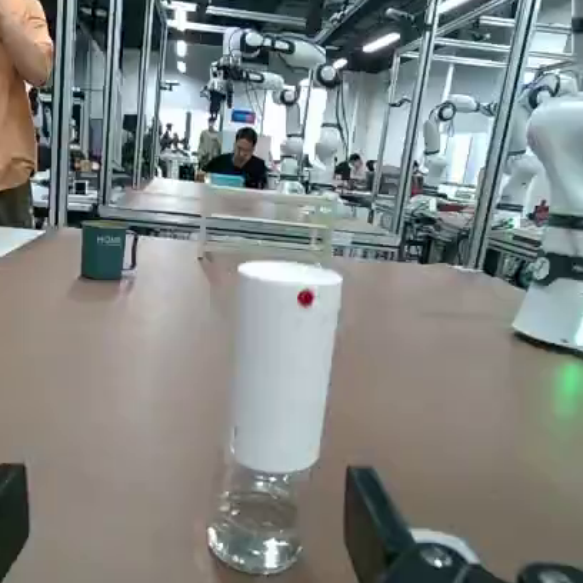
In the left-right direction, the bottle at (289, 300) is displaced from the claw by 4 centimetres to the right.
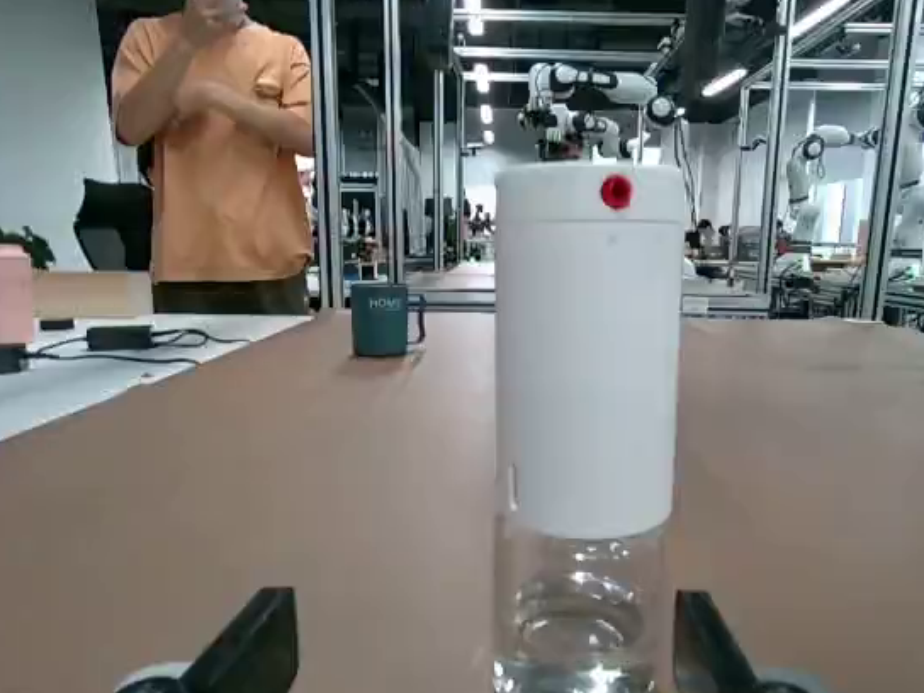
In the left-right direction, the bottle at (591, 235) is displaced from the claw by 3 centimetres to the right.
